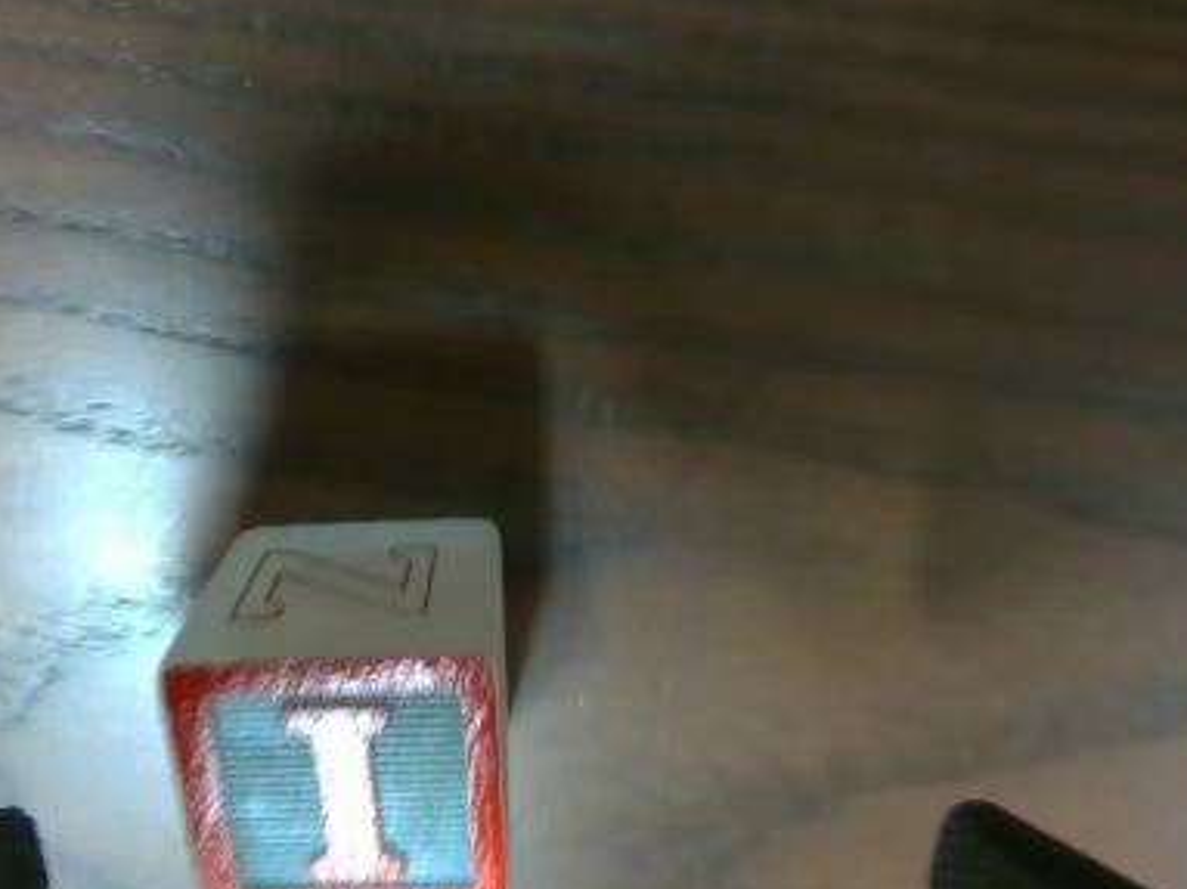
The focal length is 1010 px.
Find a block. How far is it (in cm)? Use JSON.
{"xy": [336, 661], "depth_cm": 8.5}
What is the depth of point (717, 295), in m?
0.103
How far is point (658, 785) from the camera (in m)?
0.125
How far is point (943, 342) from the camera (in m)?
0.104
